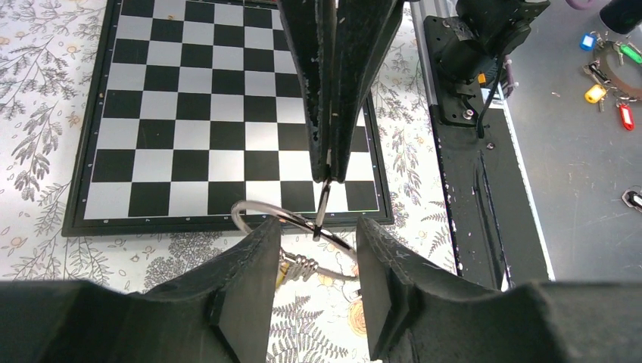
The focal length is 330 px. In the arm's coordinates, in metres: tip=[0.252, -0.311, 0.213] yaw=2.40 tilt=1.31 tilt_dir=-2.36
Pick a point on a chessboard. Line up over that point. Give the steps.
Chessboard: pixel (192, 147)
Spot straight below the gripper: (281, 285)
Offset right in the picture ≈ -0.102 m
Offset up in the picture ≈ 0.132 m
Picture right, in the arm's axes = (cos(yaw), sin(yaw)) = (cos(2.40), sin(2.40)) = (-0.737, 0.675)
Picture up, in the arm's axes = (-sin(yaw), cos(yaw)) = (-0.675, -0.737)
Move = offset right × picture right + offset up × picture up = -0.102 × (-0.737, 0.675) + 0.132 × (-0.675, -0.737) = (-0.014, -0.166) m
Target = tip + move = (0.252, -0.311) + (-0.014, -0.166) = (0.238, -0.477) m
Length of the move = √((-0.014)² + (-0.166)²) = 0.167 m
Lined up to begin with (within 0.02 m)? 0.167 ≥ 0.02, so no
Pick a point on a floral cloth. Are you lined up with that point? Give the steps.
Floral cloth: pixel (50, 28)
Spot straight below the gripper: (281, 285)
Offset right in the picture ≈ -0.287 m
Offset up in the picture ≈ 0.277 m
Picture right, in the arm's axes = (cos(yaw), sin(yaw)) = (cos(2.40), sin(2.40)) = (-0.737, 0.675)
Picture up, in the arm's axes = (-sin(yaw), cos(yaw)) = (-0.675, -0.737)
Move = offset right × picture right + offset up × picture up = -0.287 × (-0.737, 0.675) + 0.277 × (-0.675, -0.737) = (0.025, -0.398) m
Target = tip + move = (0.252, -0.311) + (0.025, -0.398) = (0.277, -0.709) m
Length of the move = √(0.025² + (-0.398)²) = 0.399 m
Lined up (within 0.02 m)? 0.399 ≥ 0.02, so no
